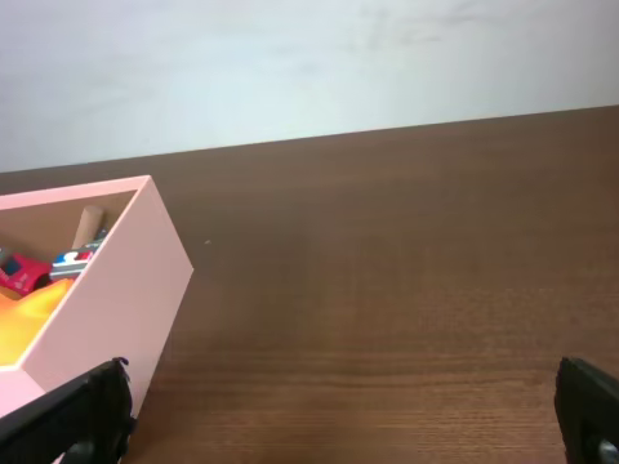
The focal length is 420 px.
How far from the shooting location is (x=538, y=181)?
0.43 metres

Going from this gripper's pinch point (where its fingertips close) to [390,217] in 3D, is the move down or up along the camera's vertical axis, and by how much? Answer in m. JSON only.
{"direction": "up", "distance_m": 0.050}

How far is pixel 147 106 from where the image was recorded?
2.054 ft

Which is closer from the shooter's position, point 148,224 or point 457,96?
point 148,224

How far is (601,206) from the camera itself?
0.38m

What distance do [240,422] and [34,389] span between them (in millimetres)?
117

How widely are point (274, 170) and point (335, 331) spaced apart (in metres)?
0.29

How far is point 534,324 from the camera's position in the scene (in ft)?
0.94

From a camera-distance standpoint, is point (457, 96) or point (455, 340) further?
point (457, 96)

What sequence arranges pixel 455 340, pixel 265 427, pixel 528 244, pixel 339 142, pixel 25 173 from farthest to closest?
pixel 25 173 > pixel 339 142 > pixel 528 244 > pixel 455 340 > pixel 265 427

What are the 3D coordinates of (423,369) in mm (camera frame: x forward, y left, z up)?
(276, -77, -92)

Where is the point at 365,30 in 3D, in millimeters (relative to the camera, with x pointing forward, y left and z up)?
(528, -72, 258)

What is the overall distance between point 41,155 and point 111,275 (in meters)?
0.54

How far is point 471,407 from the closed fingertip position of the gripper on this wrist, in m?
0.19

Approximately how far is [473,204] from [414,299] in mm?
147

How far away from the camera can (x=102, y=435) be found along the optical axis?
8.6 centimetres

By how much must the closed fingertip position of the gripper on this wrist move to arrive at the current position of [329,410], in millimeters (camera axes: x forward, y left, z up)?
(170, -8, -79)

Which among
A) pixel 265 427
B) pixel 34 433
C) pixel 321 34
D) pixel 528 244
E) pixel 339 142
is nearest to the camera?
pixel 34 433

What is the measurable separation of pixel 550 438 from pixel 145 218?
307 millimetres

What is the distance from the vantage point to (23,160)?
0.71m

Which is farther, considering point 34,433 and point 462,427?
point 462,427

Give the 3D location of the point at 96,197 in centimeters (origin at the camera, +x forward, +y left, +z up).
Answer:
(36.1, 17.9, 2.9)

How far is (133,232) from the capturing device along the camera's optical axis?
309 millimetres

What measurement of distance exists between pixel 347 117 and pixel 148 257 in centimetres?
37.5

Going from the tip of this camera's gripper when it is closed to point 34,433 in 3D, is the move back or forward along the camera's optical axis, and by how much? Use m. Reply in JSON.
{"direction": "back", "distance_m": 0.027}

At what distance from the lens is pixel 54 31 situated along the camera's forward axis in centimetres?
57.6

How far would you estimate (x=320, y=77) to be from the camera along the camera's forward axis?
1.872 ft
